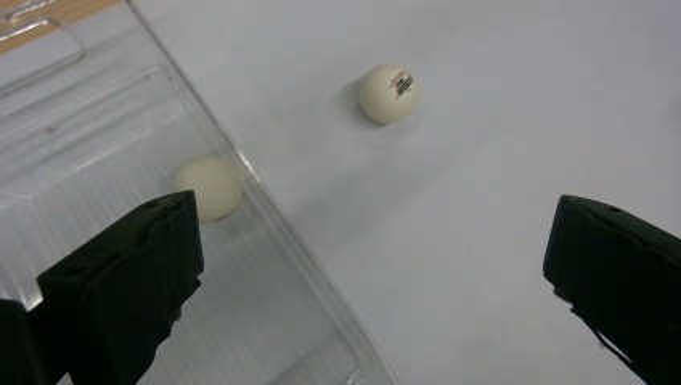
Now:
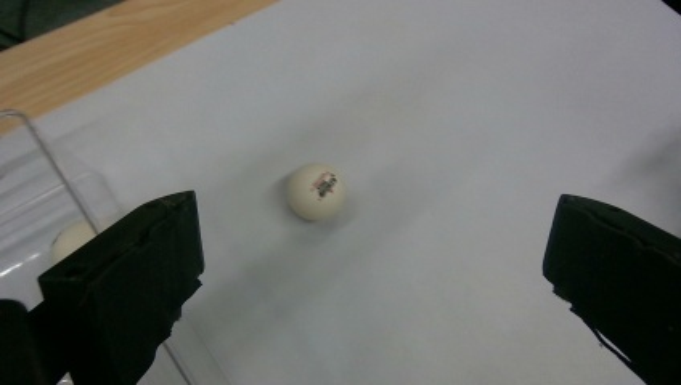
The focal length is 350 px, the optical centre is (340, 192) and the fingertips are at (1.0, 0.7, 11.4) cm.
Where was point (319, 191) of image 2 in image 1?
[396, 89]
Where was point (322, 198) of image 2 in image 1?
[399, 96]
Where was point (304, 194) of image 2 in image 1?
[380, 92]
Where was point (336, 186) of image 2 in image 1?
[412, 86]
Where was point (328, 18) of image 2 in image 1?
out of view
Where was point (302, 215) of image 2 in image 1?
[373, 116]
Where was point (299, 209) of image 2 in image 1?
[371, 108]
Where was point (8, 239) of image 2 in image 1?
[83, 129]
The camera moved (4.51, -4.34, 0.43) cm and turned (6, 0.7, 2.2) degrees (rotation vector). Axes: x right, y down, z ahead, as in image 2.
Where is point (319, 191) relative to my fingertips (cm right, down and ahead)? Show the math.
Same point in image 1: (396, 89)
Lens distortion: small
Corrected for the turn = (396, 89) rotated by (-6, -0.7, -2.2) degrees = (387, 126)
Shift in x = 387 - 319 = 68 px
Pixels from centre = 387 - 340 = 47 px
Depth = (focal length * move right - pixels from centre * move ahead) / shift = (350 * 4.51 - 47 * 0.43) / 68 = (1578.5 - 20.21) / 68 = 1558.29 / 68 = 22.9 cm
Right of the camera = (x - centre x) * depth / focal length = (319 - 340) * 22.9 / 350 = -1.4 cm
Down from the camera = (y - centre y) * depth / focal length = (191 - 192) * 22.9 / 350 = -0.1 cm
From the fingertips = (right, down, depth) - fingertips = (-1.4, -0.1, 22.9) - (1.0, 0.7, 11.4) = (-2.4, -0.8, 11.5) cm
Is that point where the fingertips would close? no
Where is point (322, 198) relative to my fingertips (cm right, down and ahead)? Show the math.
Same point in image 1: (399, 96)
Lens distortion: small
Corrected for the turn = (399, 96) rotated by (-6, -0.7, -2.2) degrees = (390, 133)
Shift in x = 390 - 322 = 68 px
Pixels from centre = 390 - 340 = 50 px
Depth = (focal length * move right - pixels from centre * move ahead) / shift = (350 * 4.51 - 50 * 0.43) / 68 = (1578.5 - 21.5) / 68 = 1557 / 68 = 22.9 cm
Right of the camera = (x - centre x) * depth / focal length = (322 - 340) * 22.9 / 350 = -1.2 cm
Down from the camera = (y - centre y) * depth / focal length = (198 - 192) * 22.9 / 350 = 0.4 cm
From the fingertips = (right, down, depth) - fingertips = (-1.2, 0.4, 22.9) - (1.0, 0.7, 11.4) = (-2.2, -0.3, 11.5) cm
Is that point where the fingertips would close? no
